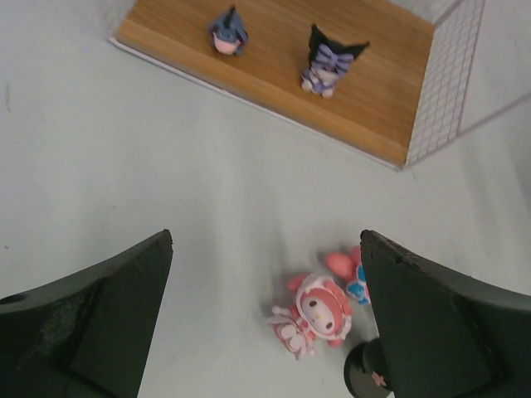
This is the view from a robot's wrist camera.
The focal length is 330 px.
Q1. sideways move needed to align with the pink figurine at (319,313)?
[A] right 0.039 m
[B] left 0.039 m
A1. [A]

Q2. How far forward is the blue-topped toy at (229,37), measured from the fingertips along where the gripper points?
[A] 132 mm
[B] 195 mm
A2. [B]

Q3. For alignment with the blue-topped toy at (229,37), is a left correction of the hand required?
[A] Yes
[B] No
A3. [A]

